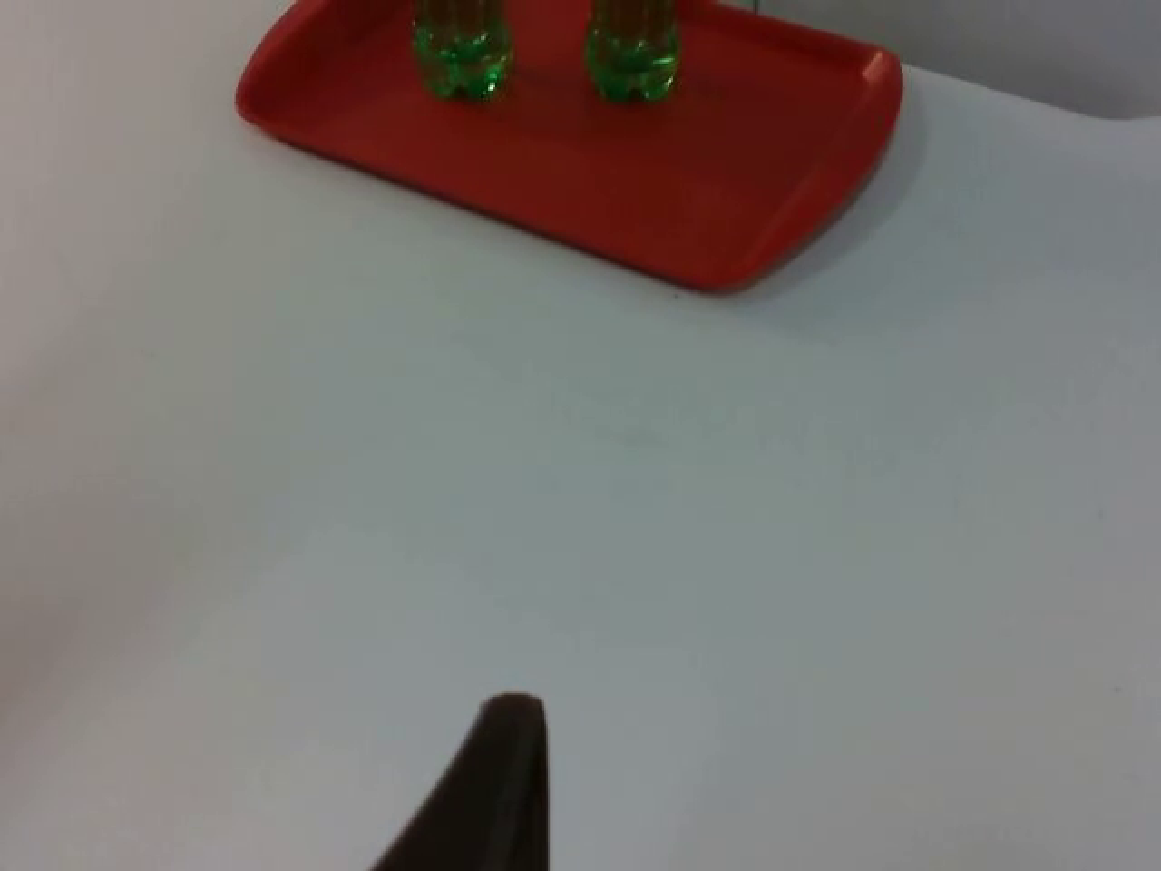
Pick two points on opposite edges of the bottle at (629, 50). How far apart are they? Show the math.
Physical size ≈ 5.7 cm
Edges: (586, 50), (679, 50)
Apparent size = 679 − 586 = 93 px
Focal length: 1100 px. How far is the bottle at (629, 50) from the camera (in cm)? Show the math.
Depth = focal length × physical size / apparent size = 1100 × 5.7 / 93 = 67.4 cm
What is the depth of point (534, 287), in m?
0.595
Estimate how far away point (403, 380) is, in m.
0.551
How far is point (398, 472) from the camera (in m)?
0.513
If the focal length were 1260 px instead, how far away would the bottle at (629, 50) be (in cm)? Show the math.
Depth = focal length × physical size / apparent size = 1260 × 5.7 / 93 = 77.2 cm
